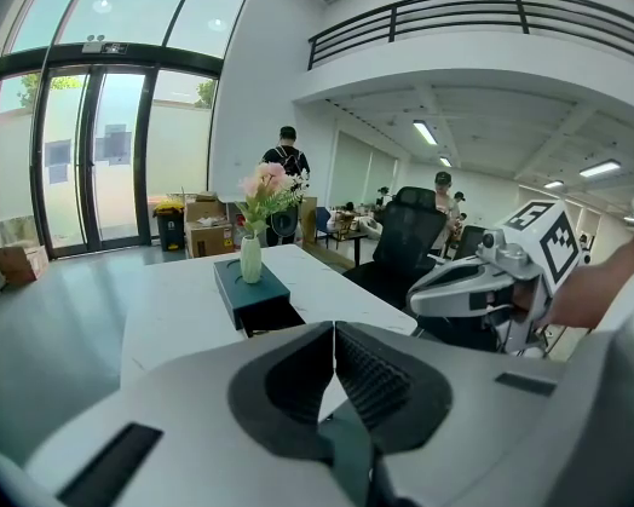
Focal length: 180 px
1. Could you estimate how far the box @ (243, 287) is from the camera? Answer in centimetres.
Approx. 48 cm.
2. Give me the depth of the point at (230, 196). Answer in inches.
Approx. 95 in.
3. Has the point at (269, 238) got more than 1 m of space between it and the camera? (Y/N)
Y.
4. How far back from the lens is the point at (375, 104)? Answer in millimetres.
Approx. 2606 mm.
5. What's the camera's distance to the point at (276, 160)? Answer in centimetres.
Approx. 181 cm.
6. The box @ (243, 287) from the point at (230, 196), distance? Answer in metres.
Approx. 2.38 m.
